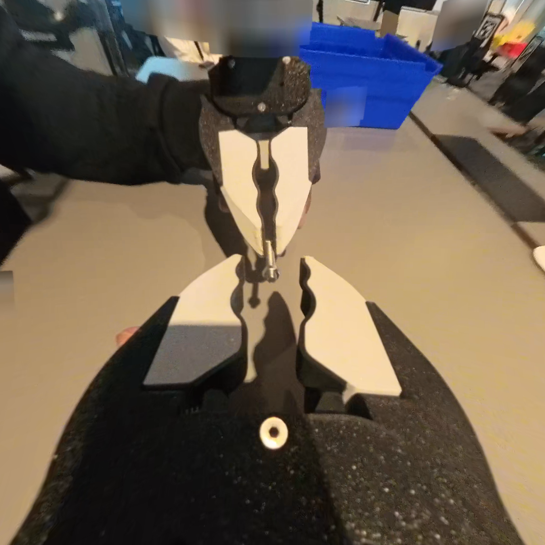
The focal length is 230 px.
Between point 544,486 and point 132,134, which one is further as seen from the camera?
point 132,134

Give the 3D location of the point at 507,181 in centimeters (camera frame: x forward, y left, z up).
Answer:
(39.2, -40.3, 15.5)

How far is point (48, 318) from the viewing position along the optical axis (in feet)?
0.598

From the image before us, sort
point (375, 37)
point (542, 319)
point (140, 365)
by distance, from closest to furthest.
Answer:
1. point (140, 365)
2. point (542, 319)
3. point (375, 37)

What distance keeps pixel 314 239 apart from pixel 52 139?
0.998 feet

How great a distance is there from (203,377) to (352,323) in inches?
2.03

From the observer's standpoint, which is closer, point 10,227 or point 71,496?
point 71,496

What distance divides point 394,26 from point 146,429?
4.033 meters

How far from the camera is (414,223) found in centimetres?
30.1

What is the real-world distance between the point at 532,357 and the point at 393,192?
9.47 inches

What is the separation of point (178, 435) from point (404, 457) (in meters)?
0.046

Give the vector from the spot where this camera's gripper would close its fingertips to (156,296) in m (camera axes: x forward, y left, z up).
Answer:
(0.060, 0.103, -0.032)

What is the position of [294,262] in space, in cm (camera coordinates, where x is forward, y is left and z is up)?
(24.2, -2.4, 1.0)

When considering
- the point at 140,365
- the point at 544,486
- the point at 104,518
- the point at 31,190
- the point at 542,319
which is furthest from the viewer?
the point at 31,190

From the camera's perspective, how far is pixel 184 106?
0.770 ft

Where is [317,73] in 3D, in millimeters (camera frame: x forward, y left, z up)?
(357, -70, 311)

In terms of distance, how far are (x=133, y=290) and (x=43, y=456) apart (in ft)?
0.382

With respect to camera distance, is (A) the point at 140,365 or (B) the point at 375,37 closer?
(A) the point at 140,365

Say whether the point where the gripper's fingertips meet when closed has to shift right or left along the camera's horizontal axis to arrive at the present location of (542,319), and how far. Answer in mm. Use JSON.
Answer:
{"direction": "right", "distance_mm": 278}

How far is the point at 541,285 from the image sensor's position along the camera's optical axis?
0.262m

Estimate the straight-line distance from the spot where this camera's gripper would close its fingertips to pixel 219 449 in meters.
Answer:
0.108

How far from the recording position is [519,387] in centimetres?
19.2

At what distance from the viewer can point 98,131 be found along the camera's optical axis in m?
0.246

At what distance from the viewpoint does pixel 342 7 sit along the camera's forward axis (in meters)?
3.796

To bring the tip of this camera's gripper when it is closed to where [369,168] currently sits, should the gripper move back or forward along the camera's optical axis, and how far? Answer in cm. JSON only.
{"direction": "forward", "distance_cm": 22.3}

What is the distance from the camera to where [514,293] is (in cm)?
25.0

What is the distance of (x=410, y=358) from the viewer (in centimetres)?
6.9
